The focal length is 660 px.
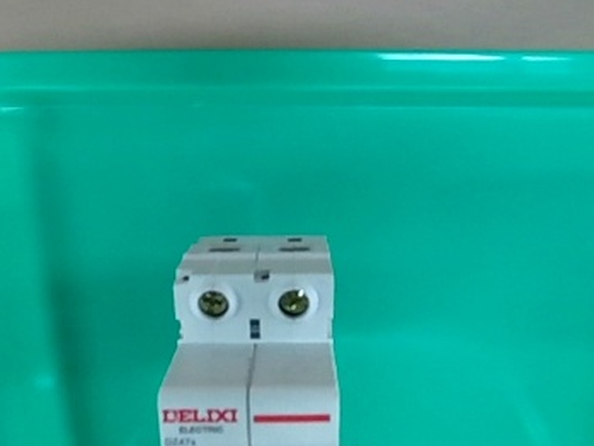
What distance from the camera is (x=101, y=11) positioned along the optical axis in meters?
0.263

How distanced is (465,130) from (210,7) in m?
0.114

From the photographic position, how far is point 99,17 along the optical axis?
0.264 metres

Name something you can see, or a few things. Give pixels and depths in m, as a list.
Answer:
- white circuit breaker (252, 382): 0.134 m
- green tray (516, 261): 0.289 m

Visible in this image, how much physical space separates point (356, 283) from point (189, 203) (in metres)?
0.082

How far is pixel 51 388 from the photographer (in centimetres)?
30.9

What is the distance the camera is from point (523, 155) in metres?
0.274

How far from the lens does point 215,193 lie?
0.935ft

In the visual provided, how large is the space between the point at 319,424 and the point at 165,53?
0.523 ft

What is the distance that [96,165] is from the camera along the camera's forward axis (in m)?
0.283

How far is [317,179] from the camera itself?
28.1cm

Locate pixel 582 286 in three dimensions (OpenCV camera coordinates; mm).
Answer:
(128, 29, 292)

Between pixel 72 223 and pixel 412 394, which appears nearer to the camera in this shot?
pixel 72 223

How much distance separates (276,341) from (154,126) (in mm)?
154

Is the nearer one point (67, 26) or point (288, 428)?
point (288, 428)

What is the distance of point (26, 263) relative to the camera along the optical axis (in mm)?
288

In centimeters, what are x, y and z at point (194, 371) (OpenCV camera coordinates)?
(-2.1, 3.1, 13.7)

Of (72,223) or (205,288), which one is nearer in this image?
(205,288)
